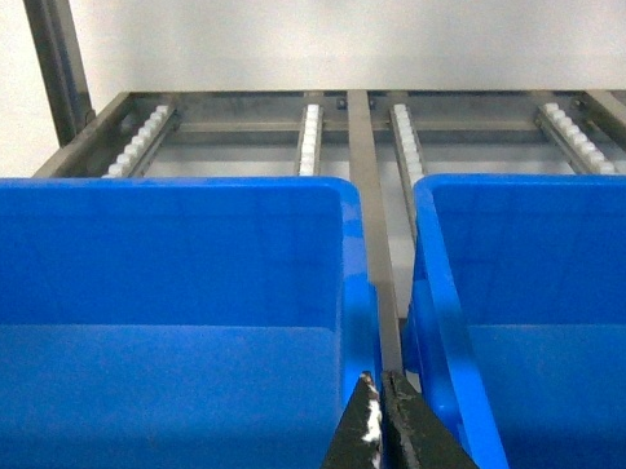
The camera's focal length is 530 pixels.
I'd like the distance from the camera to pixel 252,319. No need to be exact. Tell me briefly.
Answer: Roughly 481 mm.
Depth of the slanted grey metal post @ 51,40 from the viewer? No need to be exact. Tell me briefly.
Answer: Somewhere near 830 mm.
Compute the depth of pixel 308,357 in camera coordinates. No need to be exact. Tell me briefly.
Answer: Approximately 453 mm.
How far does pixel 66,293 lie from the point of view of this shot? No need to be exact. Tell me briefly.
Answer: It's 478 mm away.
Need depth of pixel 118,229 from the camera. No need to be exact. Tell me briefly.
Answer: 434 mm or so.
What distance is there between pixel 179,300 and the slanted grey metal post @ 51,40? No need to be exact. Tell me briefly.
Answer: roughly 572 mm
